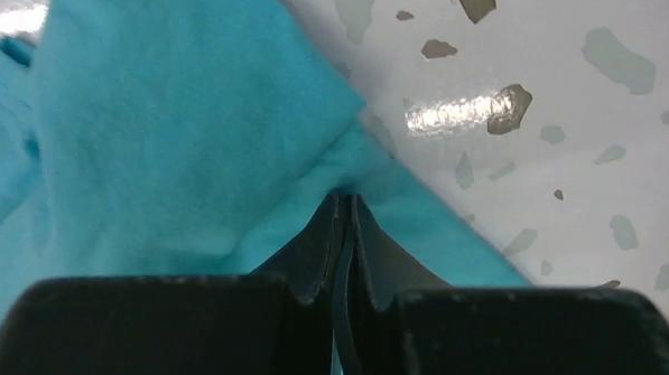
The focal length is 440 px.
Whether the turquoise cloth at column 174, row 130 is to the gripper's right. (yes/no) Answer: no
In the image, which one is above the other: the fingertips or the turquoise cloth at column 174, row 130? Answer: The turquoise cloth at column 174, row 130 appears above the fingertips in the image.
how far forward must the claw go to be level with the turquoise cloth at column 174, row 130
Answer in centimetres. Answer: 0.5 centimetres ahead.
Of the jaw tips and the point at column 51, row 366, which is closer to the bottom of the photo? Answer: The point at column 51, row 366 is nearer the bottom of the photo than the jaw tips.
